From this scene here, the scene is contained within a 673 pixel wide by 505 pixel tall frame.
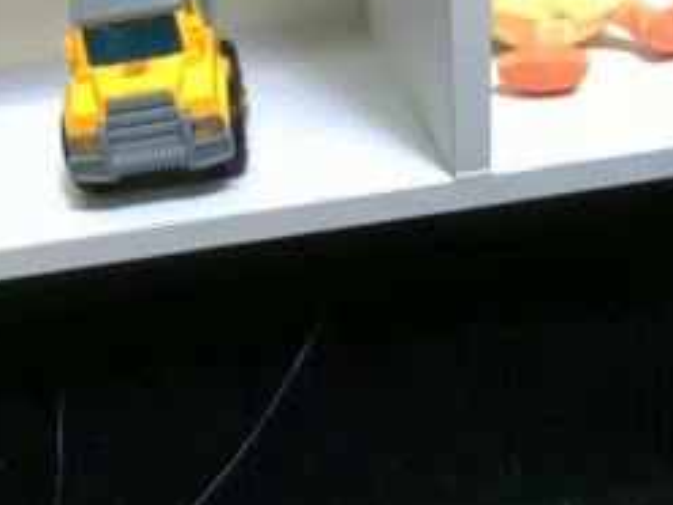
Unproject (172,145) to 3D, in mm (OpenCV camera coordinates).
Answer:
(-55, -35, 293)

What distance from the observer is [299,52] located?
43.3 cm

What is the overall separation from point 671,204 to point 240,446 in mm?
267

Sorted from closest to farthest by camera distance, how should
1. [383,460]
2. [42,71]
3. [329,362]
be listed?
[383,460]
[329,362]
[42,71]

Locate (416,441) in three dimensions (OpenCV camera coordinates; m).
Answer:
(0.030, 0.072, 0.332)

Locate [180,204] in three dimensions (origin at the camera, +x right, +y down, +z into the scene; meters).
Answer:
(-0.055, -0.016, 0.308)

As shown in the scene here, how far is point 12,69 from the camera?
1.509 ft

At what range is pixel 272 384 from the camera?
0.37 m

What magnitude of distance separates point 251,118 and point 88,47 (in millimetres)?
89

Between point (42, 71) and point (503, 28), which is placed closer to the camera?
point (503, 28)

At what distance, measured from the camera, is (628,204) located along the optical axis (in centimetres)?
47.3

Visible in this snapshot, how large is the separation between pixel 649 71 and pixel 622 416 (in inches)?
5.45

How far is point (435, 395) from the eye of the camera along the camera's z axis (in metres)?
0.35

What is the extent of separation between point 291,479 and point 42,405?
4.81 inches

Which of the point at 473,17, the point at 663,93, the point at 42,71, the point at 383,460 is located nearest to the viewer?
the point at 473,17

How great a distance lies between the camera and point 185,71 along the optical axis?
0.29m

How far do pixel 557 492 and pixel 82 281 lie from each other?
264 millimetres

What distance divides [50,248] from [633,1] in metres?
0.27

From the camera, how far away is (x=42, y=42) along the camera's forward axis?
457 mm

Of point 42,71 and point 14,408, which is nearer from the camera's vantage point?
point 14,408

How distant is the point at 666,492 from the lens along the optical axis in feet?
0.98

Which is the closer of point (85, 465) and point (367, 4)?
point (85, 465)

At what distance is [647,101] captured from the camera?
1.123ft
